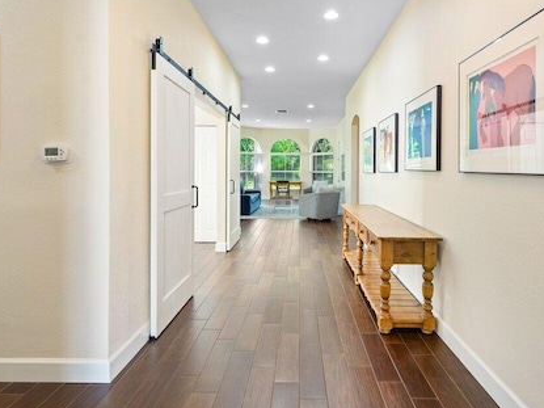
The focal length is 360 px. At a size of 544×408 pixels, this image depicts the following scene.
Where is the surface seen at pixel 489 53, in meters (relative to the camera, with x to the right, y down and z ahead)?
(1.21, -0.83, 1.90)

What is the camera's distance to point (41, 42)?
2148 millimetres

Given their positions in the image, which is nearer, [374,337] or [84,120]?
[84,120]

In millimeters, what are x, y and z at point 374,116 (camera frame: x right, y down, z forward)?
(1495, -1278, 5137)

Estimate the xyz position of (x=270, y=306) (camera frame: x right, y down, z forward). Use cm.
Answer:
(0, 92, 336)

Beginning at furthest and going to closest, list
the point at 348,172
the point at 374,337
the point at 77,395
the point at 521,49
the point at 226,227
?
the point at 348,172 → the point at 226,227 → the point at 374,337 → the point at 77,395 → the point at 521,49

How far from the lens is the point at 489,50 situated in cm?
190

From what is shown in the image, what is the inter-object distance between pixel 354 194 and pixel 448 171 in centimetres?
581

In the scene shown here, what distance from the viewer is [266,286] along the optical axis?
393 centimetres

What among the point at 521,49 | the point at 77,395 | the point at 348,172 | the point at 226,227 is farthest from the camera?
the point at 348,172

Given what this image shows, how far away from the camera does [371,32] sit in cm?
416

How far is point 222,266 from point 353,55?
11.3 feet

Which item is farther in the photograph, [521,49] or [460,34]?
[460,34]

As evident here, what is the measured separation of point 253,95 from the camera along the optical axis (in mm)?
7911

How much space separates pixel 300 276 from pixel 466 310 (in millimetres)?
2211

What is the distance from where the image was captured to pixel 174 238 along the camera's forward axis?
315 cm

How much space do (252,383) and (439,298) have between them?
1.52m

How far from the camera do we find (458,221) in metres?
2.40

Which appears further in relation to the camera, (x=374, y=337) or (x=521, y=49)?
(x=374, y=337)

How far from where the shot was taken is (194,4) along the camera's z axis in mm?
3590

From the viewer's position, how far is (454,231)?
8.07 feet

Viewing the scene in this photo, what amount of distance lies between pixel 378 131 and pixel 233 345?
3.46 meters

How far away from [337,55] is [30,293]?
453 centimetres
